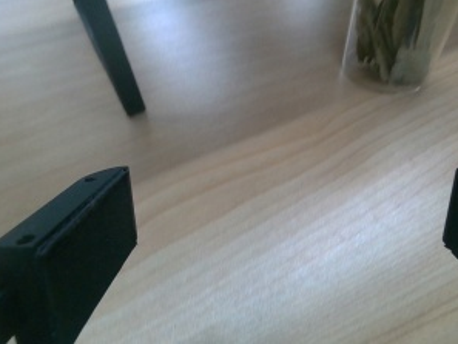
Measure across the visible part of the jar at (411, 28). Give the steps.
True size ≈ 6.0 cm
Opposite edges: (352, 17), (447, 35)
Size in the image = √((447 - 352)² + (35 - 17)²) = 97 px
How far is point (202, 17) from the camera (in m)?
0.308
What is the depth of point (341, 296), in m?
0.147
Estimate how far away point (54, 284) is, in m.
0.056
